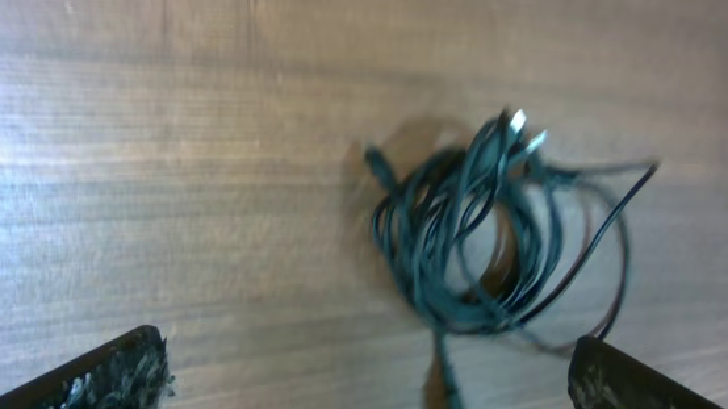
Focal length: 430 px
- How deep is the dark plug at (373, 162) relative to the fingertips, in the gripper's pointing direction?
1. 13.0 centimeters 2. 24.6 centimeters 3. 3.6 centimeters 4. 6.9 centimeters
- 1.
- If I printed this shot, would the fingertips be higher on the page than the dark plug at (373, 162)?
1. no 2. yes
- 1.
